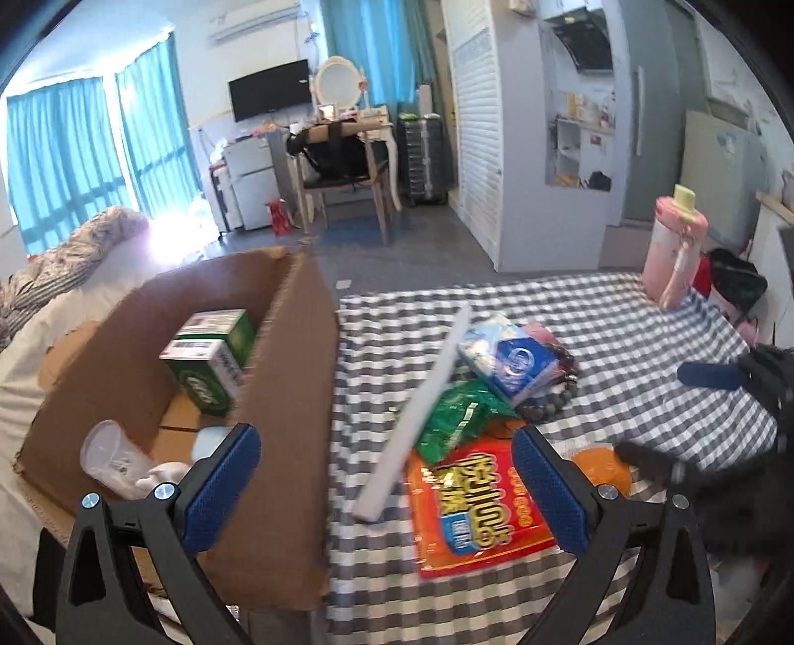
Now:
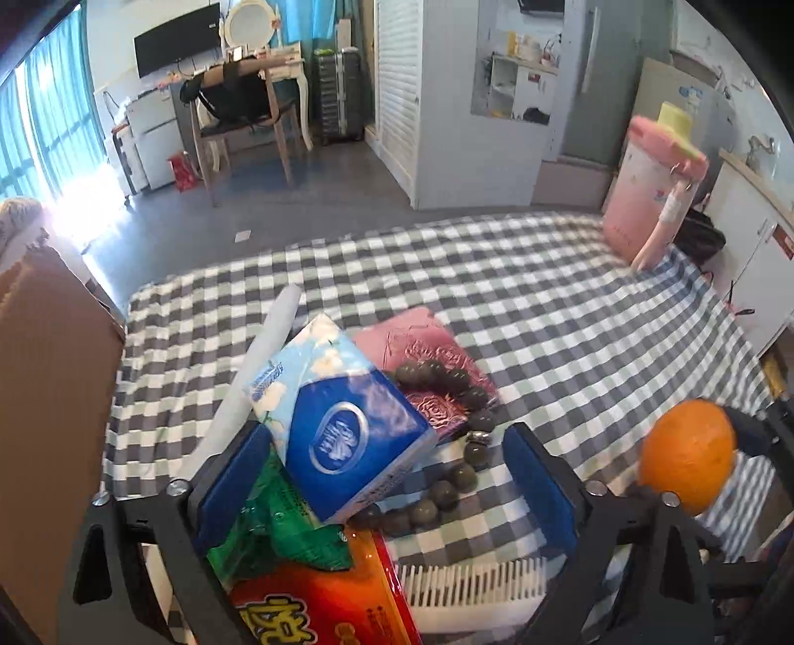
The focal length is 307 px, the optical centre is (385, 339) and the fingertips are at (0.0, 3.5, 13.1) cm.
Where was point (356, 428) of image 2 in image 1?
[528, 357]
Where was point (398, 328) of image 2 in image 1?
[528, 330]
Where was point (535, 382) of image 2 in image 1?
[597, 361]
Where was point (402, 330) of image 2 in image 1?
[530, 332]
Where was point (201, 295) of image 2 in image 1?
[403, 306]
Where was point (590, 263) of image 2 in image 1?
[631, 304]
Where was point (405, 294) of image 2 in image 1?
[527, 317]
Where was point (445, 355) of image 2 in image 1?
[552, 344]
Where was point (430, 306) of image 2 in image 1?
[541, 323]
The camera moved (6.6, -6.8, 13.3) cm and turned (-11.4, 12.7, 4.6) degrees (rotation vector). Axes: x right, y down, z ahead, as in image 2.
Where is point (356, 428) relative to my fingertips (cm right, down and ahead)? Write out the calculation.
Same point in image 1: (528, 357)
Lens distortion: small
Corrected for the turn = (528, 357) rotated by (11.4, -12.7, -4.6) degrees = (451, 288)
Parallax in y = 288 - 428 = -140 px
Pixels from centre = 288 - 339 = -51 px
Depth = (focal length * move down - pixels from centre * move ahead) / parallax = (307 * (-6.8) - (-51) * 13.3) / (-140) = (-2087.6 - (-678.3)) / (-140) = -1409.3 / (-140) = 10.1 cm
Right of the camera = (x - centre x) * depth / focal length = (356 - 385) * 10.1 / 307 = -1.0 cm
Down from the camera = (y - centre y) * depth / focal length = (428 - 339) * 10.1 / 307 = 2.9 cm
Offset = (right, down, depth) - fingertips = (-1.0, 2.9, 10.1) - (0.0, 3.5, 13.1) = (-1.0, -0.6, -3.0) cm
If I closed now, would that point be between the fingertips? maybe
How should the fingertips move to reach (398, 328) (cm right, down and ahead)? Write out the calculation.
Same point in image 1: (528, 330)
Lens distortion: small
Corrected for the turn = (528, 330) rotated by (11.4, -12.7, -4.6) degrees = (451, 262)
Parallax in y = 262 - 328 = -66 px
Pixels from centre = 262 - 339 = -77 px
Depth = (focal length * move down - pixels from centre * move ahead) / parallax = (307 * (-6.8) - (-77) * 13.3) / (-66) = (-2087.6 - (-1024.1)) / (-66) = -1063.5 / (-66) = 16.1 cm
Right of the camera = (x - centre x) * depth / focal length = (398 - 385) * 16.1 / 307 = 0.7 cm
Down from the camera = (y - centre y) * depth / focal length = (328 - 339) * 16.1 / 307 = -0.6 cm
Offset = (right, down, depth) - fingertips = (0.7, -0.6, 16.1) - (0.0, 3.5, 13.1) = (0.7, -4.1, 3.0) cm
If I closed now, would that point be between the fingertips? no
